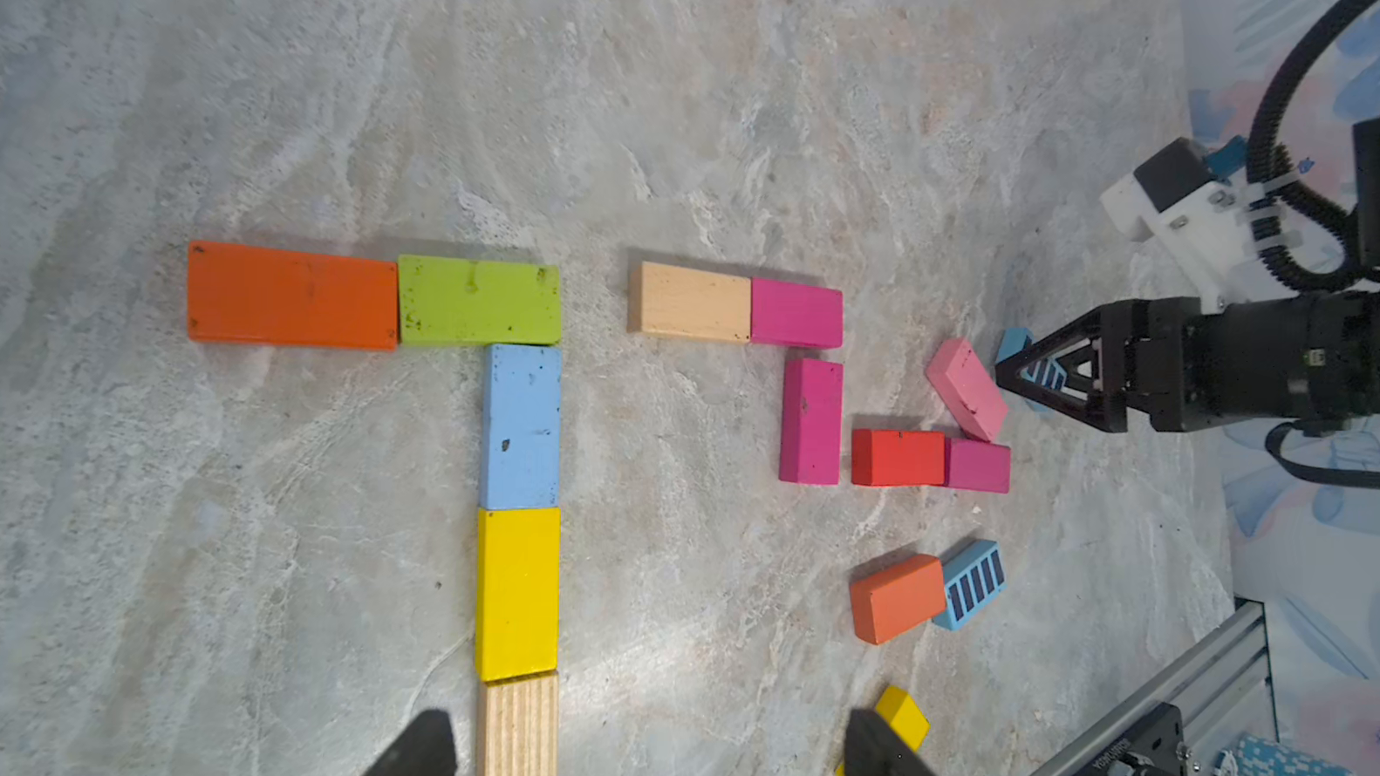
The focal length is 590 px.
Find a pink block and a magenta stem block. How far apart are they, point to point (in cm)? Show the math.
Pink block: pixel (812, 410), depth ≈ 29.8 cm
Magenta stem block: pixel (795, 312), depth ≈ 29.4 cm
Gap in the image plane ≈ 4.7 cm
Depth gap = 29.8 - 29.4 = 0.4 cm
Distance = √(gap in the image plane² + depth gap²) = √(4.7² + 0.4²) = 4.7 cm
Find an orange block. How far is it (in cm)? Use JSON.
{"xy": [276, 297], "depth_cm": 19.4}
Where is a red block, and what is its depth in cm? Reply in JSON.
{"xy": [893, 458], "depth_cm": 32.4}
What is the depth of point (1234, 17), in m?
0.544
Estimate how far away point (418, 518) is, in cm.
22.6
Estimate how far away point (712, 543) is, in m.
0.286
